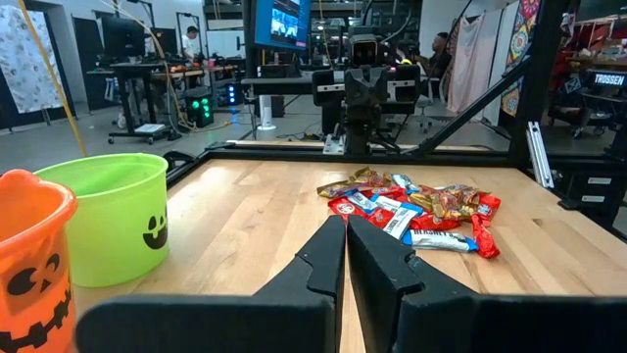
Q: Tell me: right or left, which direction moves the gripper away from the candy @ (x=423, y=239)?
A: Left
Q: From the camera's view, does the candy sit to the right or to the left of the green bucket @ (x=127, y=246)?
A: Right
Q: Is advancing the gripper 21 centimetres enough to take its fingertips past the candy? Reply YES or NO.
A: NO
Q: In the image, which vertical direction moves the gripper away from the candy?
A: Up
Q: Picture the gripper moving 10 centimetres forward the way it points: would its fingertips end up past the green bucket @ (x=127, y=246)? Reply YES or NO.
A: NO
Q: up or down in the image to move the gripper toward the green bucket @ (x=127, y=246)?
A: Down
